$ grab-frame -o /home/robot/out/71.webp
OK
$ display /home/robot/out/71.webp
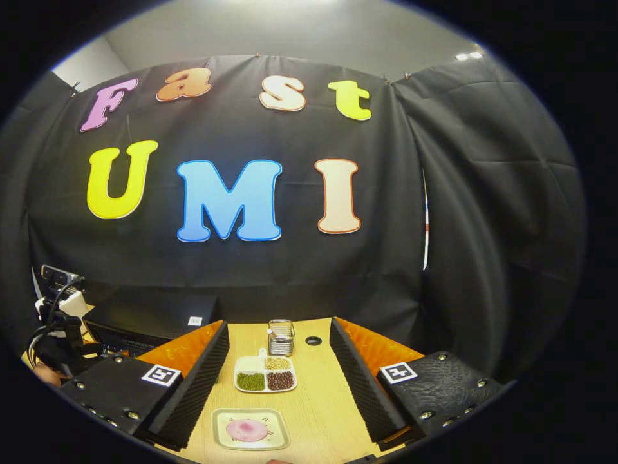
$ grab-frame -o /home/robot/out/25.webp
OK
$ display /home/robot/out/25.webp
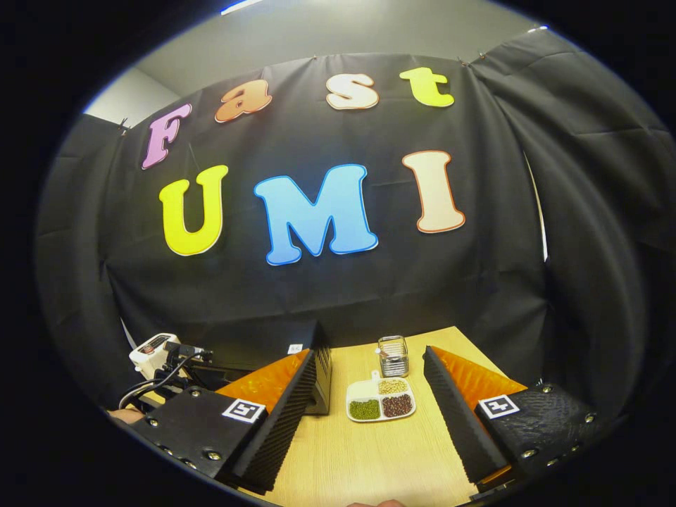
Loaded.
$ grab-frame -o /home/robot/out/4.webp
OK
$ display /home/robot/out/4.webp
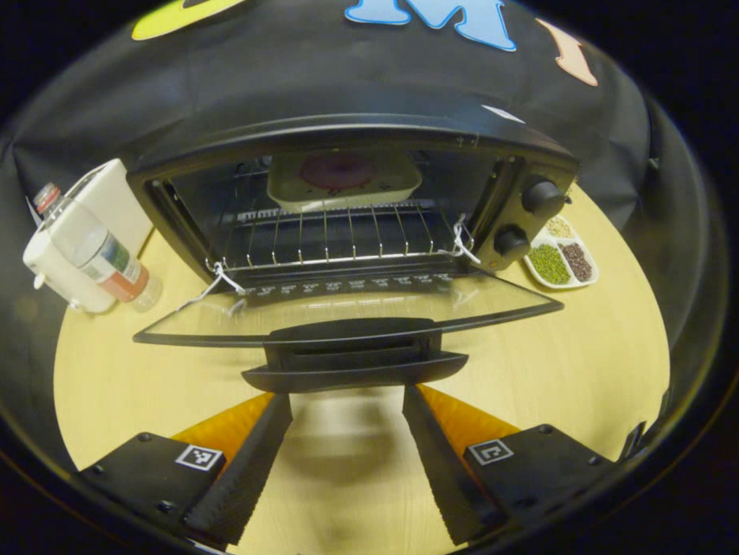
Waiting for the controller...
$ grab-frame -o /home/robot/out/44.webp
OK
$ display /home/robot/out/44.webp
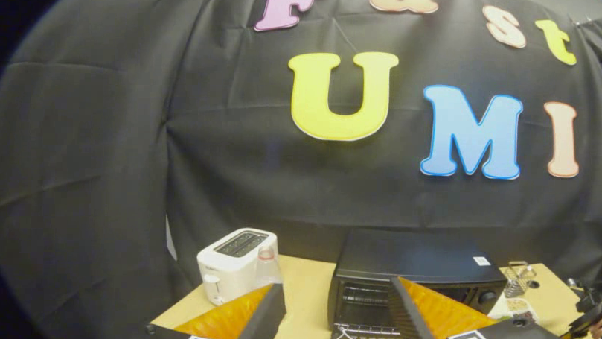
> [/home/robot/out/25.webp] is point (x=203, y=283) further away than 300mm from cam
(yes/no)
Yes
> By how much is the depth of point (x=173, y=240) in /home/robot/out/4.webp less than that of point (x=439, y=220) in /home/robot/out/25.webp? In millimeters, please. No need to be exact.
454mm
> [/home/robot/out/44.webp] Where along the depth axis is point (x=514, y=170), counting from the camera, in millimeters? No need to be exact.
535mm
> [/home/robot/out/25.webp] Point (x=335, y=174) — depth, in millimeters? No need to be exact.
608mm
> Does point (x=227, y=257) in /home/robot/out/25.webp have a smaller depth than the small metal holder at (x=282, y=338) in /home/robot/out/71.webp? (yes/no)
No
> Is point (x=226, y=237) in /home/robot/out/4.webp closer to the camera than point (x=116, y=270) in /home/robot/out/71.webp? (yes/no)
Yes
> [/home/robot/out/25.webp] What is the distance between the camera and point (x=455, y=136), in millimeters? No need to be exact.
581mm
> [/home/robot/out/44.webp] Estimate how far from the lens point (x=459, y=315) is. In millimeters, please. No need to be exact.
76mm
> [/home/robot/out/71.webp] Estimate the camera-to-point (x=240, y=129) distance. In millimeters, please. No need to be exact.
569mm
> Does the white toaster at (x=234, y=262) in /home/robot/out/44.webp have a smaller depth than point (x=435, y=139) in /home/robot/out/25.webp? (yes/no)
Yes
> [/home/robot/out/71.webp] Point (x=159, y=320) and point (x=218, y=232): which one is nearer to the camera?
Point (x=159, y=320)
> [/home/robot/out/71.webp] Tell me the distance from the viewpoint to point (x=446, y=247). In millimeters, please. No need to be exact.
678mm
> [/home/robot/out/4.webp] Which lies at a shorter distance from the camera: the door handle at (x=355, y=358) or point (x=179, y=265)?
The door handle at (x=355, y=358)
